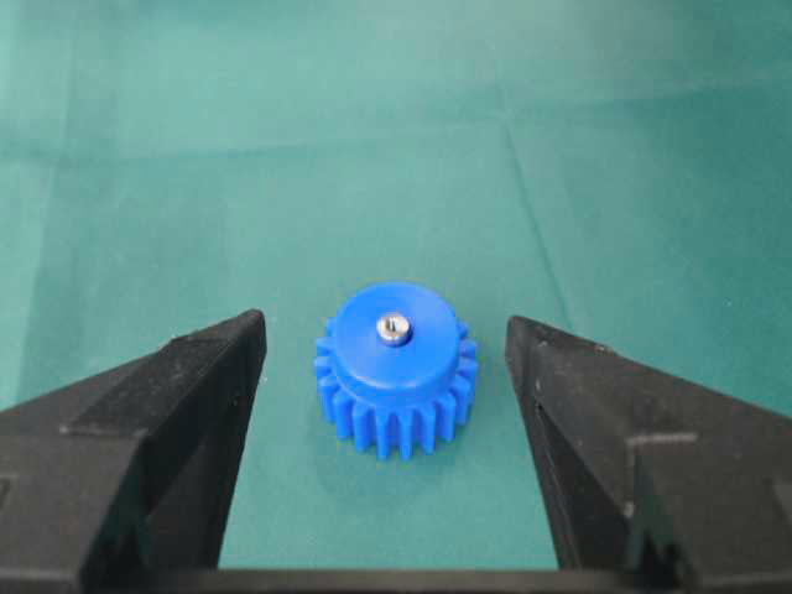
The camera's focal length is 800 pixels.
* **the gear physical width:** 2.5 in.
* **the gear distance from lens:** 11.7 in.
